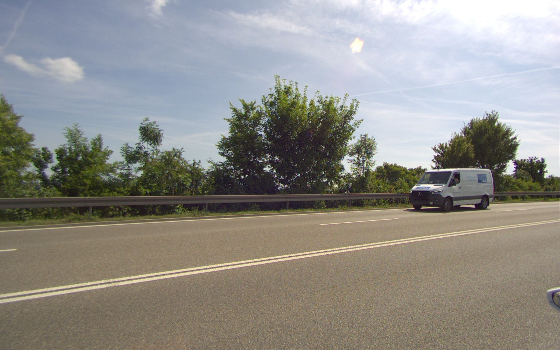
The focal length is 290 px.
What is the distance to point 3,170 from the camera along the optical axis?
12.0 m

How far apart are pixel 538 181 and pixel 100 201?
42.6m

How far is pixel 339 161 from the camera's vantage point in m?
19.8

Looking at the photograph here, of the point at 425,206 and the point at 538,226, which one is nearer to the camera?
the point at 538,226

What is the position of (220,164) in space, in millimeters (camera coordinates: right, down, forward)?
(-3685, -743, 17074)

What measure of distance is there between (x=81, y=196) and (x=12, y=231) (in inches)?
83.9

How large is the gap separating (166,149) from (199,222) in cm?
640

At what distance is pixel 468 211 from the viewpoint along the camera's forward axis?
47.4ft

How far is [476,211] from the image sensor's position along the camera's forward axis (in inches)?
560

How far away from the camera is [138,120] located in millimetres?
13588

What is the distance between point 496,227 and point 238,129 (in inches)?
519

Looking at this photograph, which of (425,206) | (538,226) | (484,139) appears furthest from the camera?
(484,139)

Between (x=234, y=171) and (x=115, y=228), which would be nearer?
(x=115, y=228)

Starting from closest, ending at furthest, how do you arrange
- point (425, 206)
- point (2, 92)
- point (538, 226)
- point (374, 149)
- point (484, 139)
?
point (538, 226) → point (2, 92) → point (425, 206) → point (374, 149) → point (484, 139)

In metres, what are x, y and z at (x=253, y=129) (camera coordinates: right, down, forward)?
(-1.83, -2.89, 18.06)

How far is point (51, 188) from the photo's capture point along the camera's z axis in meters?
11.5

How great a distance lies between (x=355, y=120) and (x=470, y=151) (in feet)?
48.8

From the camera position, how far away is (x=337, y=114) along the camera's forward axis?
17334 millimetres

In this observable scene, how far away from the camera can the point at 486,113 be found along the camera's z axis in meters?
28.5

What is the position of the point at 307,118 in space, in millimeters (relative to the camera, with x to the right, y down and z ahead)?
(1686, -3733, 19034)

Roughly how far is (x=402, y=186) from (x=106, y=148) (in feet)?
64.8

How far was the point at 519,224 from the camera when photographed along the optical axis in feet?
32.7

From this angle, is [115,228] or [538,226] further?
[538,226]
